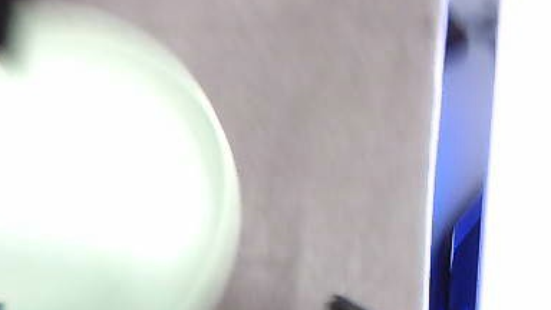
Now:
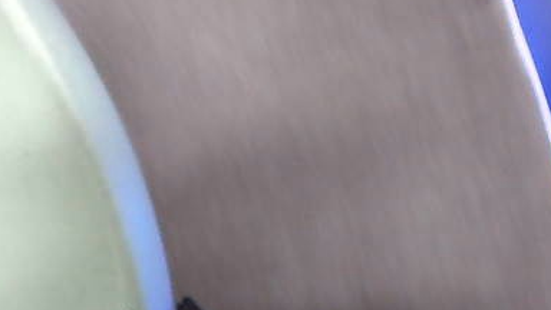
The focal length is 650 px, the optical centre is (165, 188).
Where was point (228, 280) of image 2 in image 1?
hidden
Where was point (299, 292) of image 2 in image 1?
hidden
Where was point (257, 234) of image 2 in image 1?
hidden
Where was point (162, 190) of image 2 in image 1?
hidden
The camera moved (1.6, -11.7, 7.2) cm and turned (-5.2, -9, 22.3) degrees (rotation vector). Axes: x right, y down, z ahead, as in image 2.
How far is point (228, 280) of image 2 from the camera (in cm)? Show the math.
Same point in image 1: hidden, so can't triangulate
Estimated depth: about 32.1 cm
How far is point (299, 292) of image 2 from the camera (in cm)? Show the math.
Same point in image 1: hidden, so can't triangulate
Estimated depth: about 30.2 cm
